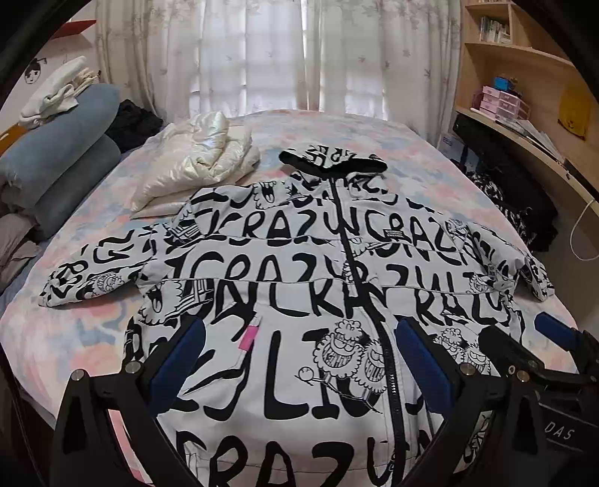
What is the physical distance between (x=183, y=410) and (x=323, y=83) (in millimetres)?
1535

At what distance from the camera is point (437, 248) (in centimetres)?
41.5

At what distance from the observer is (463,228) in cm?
44.9

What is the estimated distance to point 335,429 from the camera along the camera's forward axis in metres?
0.182

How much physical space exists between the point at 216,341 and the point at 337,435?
187 mm

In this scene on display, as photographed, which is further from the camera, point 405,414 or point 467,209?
point 467,209

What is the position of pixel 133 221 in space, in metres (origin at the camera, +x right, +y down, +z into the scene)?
(-0.428, -0.075, 0.475)

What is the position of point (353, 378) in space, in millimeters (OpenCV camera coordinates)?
(63, 148, 234)

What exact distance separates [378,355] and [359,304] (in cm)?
8.4

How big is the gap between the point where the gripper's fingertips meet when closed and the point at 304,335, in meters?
0.163

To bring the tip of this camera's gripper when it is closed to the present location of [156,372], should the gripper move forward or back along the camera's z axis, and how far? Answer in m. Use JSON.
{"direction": "back", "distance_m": 0.068}

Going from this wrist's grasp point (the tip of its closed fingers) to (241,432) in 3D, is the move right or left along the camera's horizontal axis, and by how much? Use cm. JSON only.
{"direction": "left", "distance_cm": 6.0}

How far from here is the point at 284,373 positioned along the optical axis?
23.6cm

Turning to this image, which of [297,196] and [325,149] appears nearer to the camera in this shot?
[297,196]

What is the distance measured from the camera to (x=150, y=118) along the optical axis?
996 millimetres

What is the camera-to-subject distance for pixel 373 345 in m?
0.266

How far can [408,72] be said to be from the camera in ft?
3.005

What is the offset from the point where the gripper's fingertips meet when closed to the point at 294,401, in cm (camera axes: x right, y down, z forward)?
(-0.6, 12.7, 7.9)

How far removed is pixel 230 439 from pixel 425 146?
3.843 ft

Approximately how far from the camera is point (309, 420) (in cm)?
18.9

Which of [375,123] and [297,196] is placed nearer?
[297,196]

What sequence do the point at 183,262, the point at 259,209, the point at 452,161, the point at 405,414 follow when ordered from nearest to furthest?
the point at 405,414 → the point at 183,262 → the point at 259,209 → the point at 452,161

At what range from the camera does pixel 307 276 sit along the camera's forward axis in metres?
0.356

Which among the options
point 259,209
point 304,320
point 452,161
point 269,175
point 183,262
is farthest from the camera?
point 452,161

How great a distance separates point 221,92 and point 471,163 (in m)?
1.522

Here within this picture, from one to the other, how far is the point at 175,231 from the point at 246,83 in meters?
1.178

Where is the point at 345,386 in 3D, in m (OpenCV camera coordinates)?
(0.053, 0.154, 0.226)
